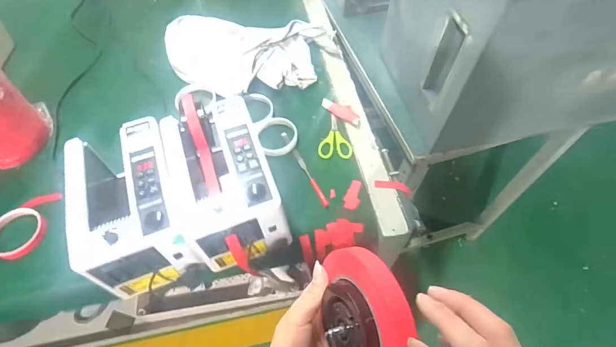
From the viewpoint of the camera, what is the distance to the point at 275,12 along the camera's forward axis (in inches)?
36.99

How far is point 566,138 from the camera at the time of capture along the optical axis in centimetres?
84.0

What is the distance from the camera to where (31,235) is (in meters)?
0.588

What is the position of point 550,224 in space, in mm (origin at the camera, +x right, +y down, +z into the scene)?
(906, 190, 1301)

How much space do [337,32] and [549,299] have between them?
1.164 metres

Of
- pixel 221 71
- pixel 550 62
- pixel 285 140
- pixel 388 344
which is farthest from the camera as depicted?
pixel 221 71

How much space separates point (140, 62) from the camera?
0.827 m

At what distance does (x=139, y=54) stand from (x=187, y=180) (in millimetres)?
522

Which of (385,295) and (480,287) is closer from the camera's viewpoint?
(385,295)

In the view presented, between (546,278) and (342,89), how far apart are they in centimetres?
107.6

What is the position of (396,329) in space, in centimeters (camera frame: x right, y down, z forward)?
(6.0, 10.6, 23.8)

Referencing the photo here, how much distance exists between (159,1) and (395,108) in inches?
28.10

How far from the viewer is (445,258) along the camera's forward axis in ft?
4.698

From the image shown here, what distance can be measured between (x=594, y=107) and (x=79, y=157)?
2.864 ft

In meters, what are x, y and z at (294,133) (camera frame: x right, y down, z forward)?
(-0.027, -0.079, 0.686)

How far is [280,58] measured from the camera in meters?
0.776

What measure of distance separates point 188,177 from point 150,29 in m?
0.602

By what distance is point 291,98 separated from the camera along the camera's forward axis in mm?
736

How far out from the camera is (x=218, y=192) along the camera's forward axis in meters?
0.481

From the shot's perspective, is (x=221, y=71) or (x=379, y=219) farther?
(x=221, y=71)

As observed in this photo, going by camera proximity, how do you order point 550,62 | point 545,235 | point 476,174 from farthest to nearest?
point 476,174, point 545,235, point 550,62

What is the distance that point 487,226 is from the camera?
1303mm

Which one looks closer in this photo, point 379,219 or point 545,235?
point 379,219
